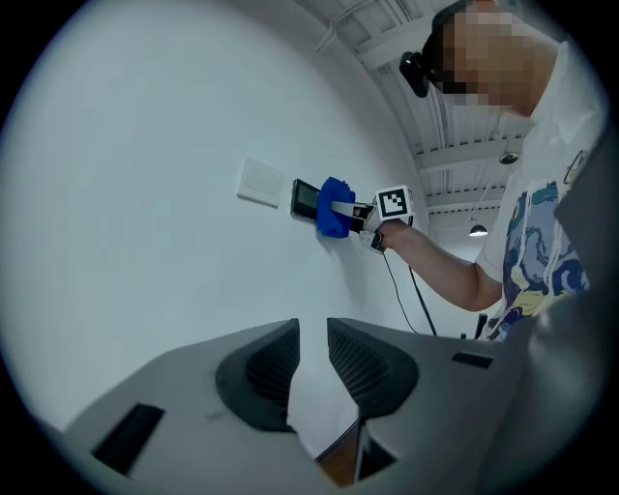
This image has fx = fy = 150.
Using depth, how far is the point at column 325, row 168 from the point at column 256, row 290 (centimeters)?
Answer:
Around 42 cm.
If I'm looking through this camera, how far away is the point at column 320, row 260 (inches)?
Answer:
Depth: 16 in.
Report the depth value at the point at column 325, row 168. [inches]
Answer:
18 in, roughly.
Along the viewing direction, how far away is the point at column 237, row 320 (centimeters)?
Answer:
I'd say 25 cm.
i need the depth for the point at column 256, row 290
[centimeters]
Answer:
29 cm.
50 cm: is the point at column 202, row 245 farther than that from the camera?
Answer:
No
